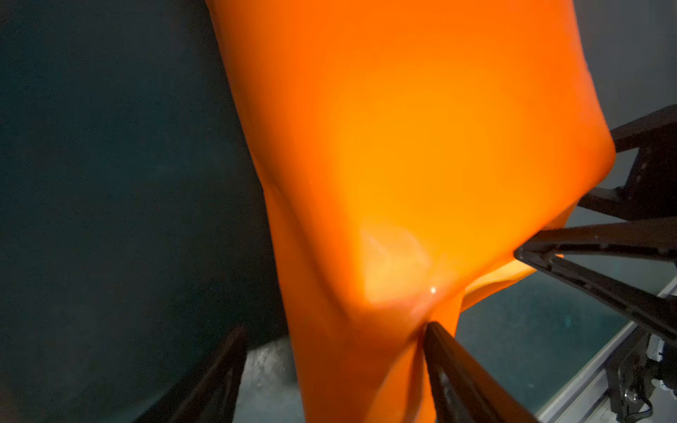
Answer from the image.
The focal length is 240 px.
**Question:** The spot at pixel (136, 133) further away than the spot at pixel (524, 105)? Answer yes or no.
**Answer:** yes

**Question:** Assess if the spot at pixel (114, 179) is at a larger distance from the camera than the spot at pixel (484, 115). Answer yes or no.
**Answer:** yes

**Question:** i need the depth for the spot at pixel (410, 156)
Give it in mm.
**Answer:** 64 millimetres from the camera.

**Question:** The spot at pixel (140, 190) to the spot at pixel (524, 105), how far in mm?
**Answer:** Close to 148 millimetres.

